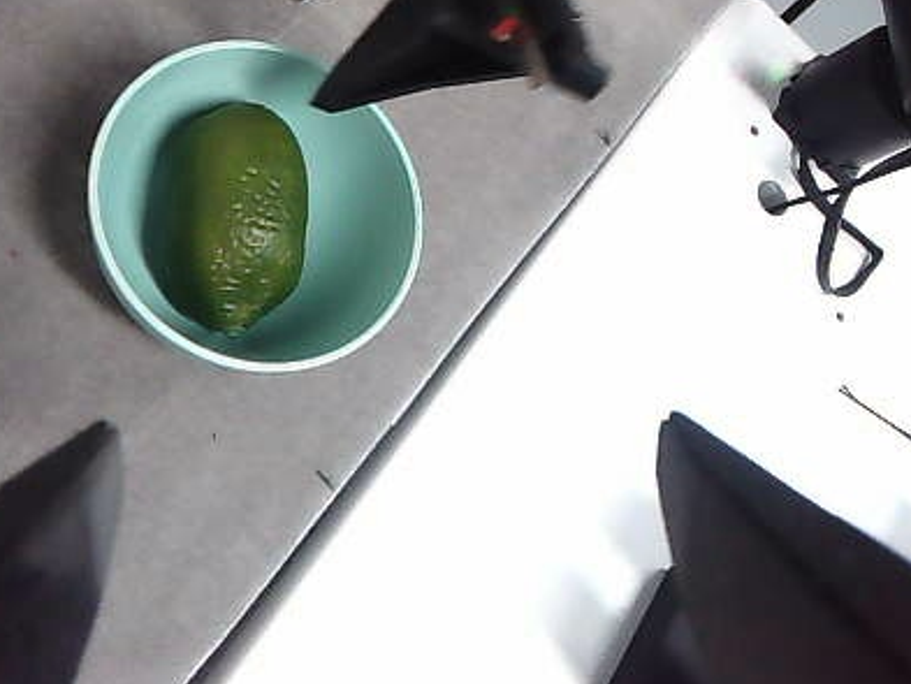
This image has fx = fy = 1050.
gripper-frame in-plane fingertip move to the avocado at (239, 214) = Left by 5.4 centimetres and down by 6.4 centimetres.
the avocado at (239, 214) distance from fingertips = 24.9 centimetres.
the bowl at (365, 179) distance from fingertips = 28.8 centimetres.
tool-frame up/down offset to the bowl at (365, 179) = Down by 6.7 centimetres.
